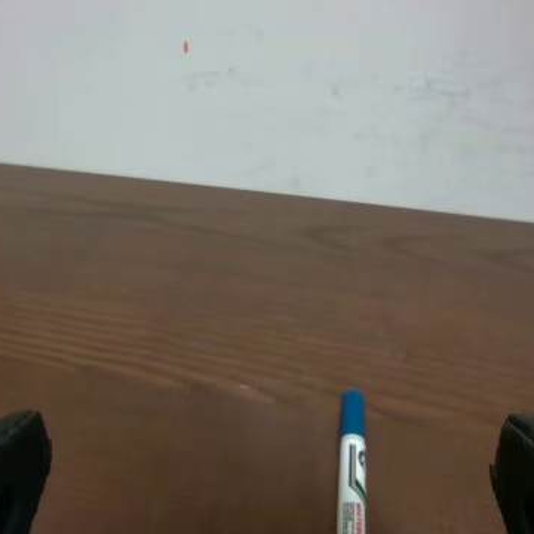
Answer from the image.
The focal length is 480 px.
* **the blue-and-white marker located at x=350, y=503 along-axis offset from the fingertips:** 3.8 inches
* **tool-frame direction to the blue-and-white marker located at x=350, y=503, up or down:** down
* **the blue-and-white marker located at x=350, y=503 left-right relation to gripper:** right
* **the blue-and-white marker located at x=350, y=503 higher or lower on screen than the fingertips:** lower
